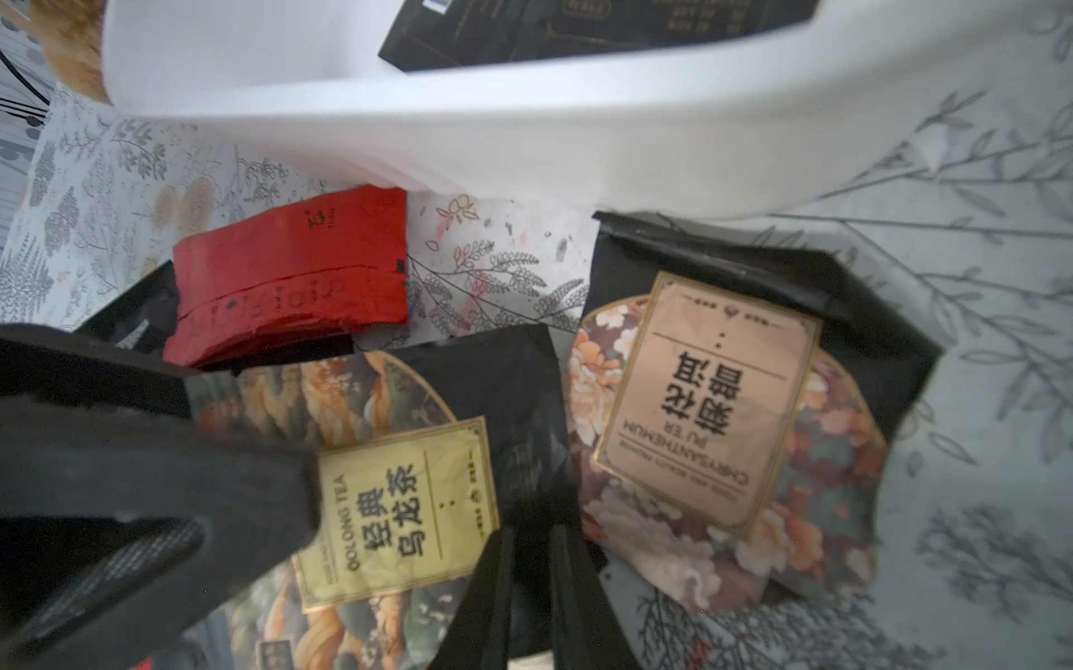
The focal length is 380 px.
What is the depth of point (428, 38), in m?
0.14
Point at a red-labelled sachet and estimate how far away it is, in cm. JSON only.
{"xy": [296, 275], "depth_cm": 13.3}
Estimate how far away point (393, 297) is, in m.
0.14
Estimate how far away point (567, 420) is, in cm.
10.1
